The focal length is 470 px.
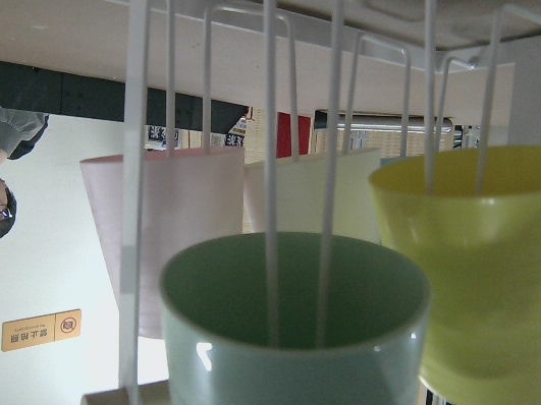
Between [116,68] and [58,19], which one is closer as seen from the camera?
[58,19]

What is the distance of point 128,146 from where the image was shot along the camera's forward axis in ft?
0.506

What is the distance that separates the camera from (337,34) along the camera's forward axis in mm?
145

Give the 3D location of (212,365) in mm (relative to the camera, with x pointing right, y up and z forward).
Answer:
(-13, -37, 108)

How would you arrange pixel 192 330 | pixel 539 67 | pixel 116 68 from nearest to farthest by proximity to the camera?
1. pixel 192 330
2. pixel 539 67
3. pixel 116 68

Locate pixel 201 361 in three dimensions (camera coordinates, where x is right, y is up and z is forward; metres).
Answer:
(-0.016, -0.037, 0.110)

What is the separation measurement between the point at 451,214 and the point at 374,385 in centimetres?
6.0

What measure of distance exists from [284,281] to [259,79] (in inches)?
13.75

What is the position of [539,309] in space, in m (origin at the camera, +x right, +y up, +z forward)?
(0.080, -0.032, 0.145)

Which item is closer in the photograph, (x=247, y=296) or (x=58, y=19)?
(x=247, y=296)

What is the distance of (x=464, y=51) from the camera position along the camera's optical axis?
0.307 metres

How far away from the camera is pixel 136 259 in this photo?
0.148 meters

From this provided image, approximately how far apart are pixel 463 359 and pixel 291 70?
0.481 ft

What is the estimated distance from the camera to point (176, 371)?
0.120m

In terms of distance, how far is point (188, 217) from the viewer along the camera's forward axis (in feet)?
0.626

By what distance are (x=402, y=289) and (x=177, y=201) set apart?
0.093 meters

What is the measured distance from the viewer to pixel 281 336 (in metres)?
0.168

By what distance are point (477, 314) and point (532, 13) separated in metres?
0.134

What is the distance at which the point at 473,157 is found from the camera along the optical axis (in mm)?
195

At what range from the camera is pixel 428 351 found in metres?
0.169

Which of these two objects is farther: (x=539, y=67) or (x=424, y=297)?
(x=539, y=67)

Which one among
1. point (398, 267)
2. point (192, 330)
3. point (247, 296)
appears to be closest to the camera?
point (192, 330)
